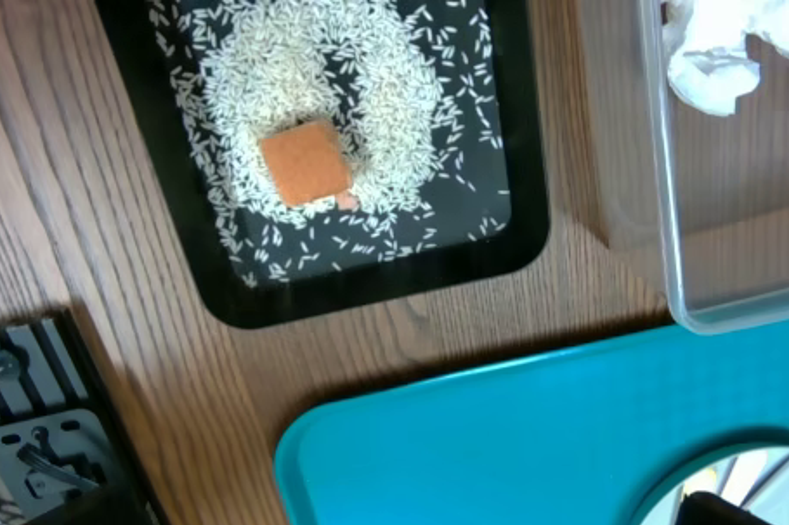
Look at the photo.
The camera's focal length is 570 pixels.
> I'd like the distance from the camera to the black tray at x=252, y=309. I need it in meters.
0.32 m
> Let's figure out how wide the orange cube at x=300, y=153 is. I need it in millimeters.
36 mm
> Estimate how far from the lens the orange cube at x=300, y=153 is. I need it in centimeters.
28 cm
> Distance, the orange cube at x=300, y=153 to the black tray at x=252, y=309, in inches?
4 in
